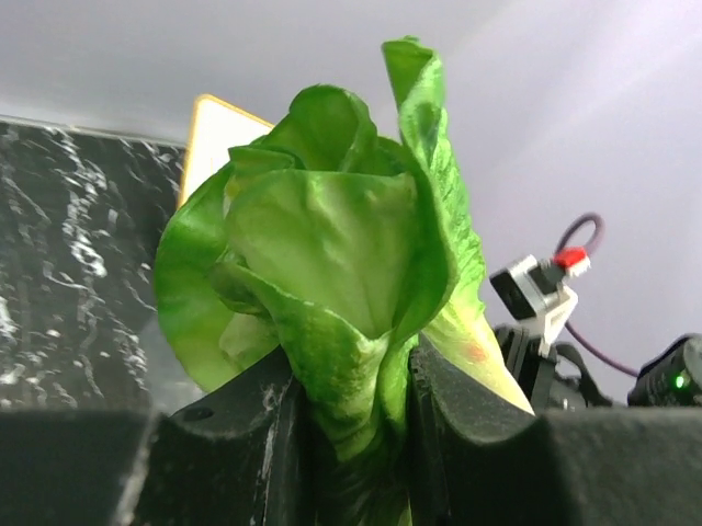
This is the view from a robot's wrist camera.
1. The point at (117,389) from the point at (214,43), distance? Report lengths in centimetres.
43.7 centimetres
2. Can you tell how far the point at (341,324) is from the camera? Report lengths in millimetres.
95 millimetres
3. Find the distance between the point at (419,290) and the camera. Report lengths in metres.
0.101 metres
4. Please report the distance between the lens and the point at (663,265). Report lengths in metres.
0.720 metres
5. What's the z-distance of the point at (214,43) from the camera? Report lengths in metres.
0.616 metres
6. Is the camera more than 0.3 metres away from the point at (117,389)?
yes
